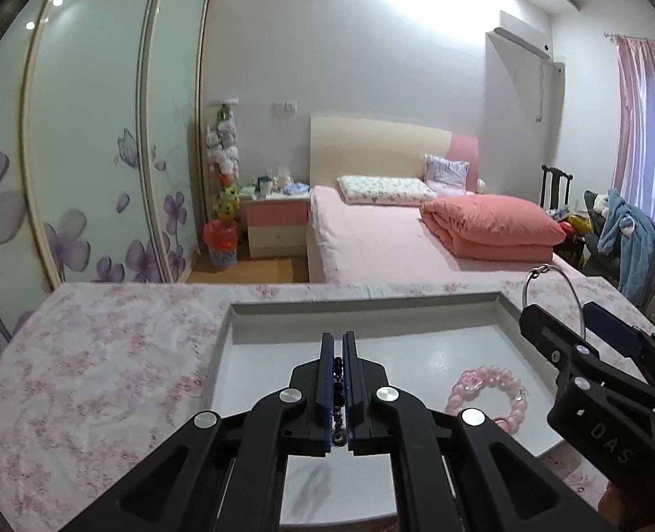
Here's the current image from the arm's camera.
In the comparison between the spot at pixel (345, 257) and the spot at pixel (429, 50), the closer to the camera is the spot at pixel (345, 257).
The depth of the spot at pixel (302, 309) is 0.3 m.
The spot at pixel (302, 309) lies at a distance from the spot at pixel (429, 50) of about 2.5 m.
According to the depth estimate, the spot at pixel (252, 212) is 1.8 m from the camera.
